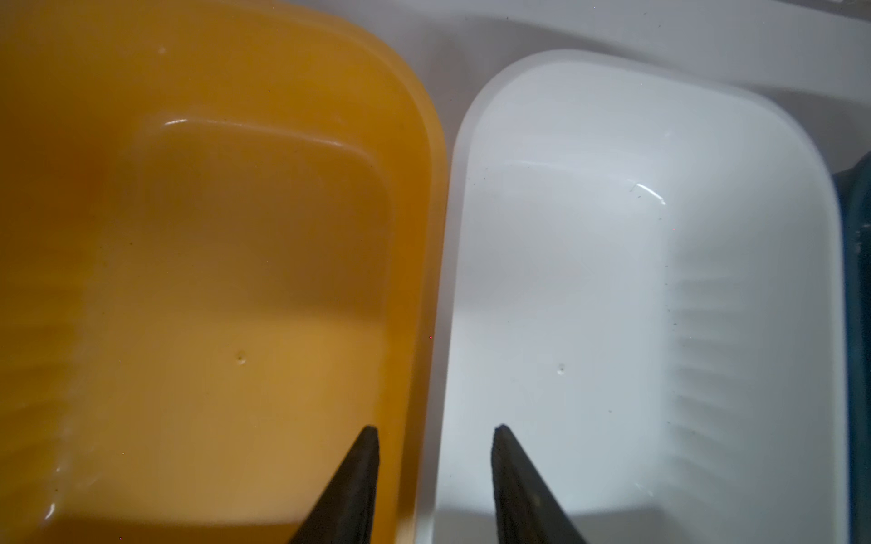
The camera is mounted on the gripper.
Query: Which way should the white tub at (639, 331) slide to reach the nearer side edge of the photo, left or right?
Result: Right.
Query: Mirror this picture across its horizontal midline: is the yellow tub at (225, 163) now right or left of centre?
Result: Left.
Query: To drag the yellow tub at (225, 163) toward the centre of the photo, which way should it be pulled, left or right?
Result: Right.
